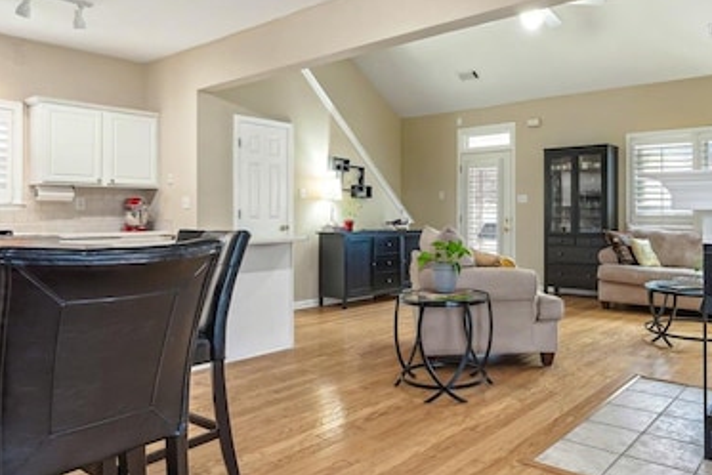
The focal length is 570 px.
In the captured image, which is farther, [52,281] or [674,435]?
[674,435]

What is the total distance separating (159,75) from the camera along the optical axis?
5.96 meters

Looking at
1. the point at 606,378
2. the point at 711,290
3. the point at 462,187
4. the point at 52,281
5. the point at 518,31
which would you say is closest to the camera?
the point at 52,281

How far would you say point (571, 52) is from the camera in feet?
21.8

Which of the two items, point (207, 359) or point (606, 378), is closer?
point (207, 359)

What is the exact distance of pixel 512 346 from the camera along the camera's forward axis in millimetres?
3928

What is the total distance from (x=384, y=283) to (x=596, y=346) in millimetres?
3282

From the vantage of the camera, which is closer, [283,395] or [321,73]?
[283,395]

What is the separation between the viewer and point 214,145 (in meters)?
5.65

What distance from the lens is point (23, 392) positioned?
121 cm

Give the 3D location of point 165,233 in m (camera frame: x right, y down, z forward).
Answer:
(-1.59, -0.04, 5.24)

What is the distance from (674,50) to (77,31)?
6062mm

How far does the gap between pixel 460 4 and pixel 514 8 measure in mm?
355

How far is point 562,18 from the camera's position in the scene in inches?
244

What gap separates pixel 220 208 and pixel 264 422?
2.97m

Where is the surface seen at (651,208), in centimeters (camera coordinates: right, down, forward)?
(376, -36, 664)

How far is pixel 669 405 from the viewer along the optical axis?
118 inches

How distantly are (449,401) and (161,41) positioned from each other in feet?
13.3

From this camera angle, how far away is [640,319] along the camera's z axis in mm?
5507

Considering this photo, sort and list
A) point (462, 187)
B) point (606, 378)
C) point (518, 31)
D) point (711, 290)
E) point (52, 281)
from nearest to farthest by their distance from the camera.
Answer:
point (52, 281) → point (711, 290) → point (606, 378) → point (518, 31) → point (462, 187)

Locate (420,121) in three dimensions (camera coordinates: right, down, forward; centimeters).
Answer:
(110, -190, 910)

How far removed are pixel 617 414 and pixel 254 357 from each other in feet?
8.76

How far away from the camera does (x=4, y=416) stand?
1213 millimetres
